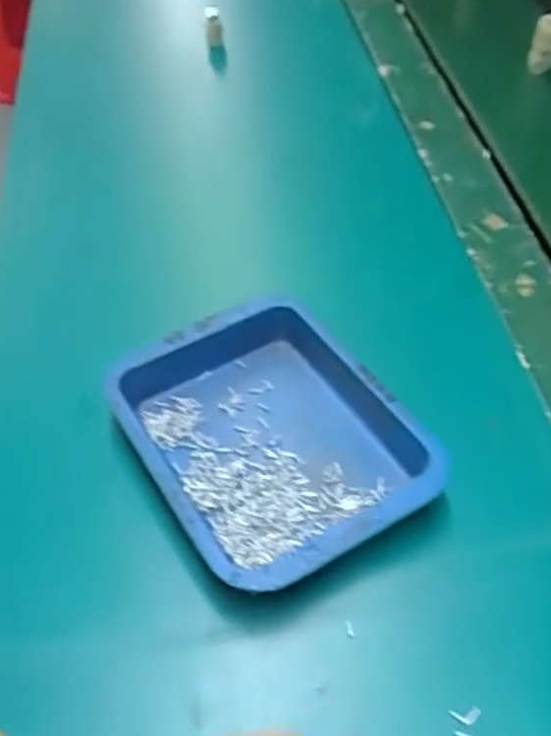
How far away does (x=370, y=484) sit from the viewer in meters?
0.333

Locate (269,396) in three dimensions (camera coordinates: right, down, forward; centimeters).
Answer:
(-0.3, 1.6, 37.9)

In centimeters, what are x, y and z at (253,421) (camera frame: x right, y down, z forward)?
(-1.2, 2.8, 37.2)

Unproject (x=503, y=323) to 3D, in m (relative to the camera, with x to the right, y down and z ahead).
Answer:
(0.134, -0.026, 0.415)

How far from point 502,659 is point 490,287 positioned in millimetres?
231

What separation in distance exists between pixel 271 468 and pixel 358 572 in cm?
6.7

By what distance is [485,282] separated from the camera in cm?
43.8

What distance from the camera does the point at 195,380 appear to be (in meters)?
0.391

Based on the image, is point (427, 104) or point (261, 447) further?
point (427, 104)

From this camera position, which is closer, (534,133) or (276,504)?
(276,504)

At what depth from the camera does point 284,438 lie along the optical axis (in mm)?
359

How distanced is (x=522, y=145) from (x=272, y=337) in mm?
452

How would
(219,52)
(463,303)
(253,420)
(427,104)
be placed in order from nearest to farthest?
1. (253,420)
2. (463,303)
3. (427,104)
4. (219,52)

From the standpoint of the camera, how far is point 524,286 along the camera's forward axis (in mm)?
432

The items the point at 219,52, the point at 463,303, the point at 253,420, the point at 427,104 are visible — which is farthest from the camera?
the point at 219,52

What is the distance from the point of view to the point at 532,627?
288 millimetres

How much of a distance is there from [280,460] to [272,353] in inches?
2.83

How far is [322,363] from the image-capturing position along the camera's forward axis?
378 millimetres

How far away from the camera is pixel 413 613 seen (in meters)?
0.297

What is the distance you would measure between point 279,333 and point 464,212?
175 mm

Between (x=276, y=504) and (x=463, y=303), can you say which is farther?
(x=463, y=303)

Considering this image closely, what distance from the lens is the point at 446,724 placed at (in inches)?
10.52

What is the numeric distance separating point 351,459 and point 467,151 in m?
0.316
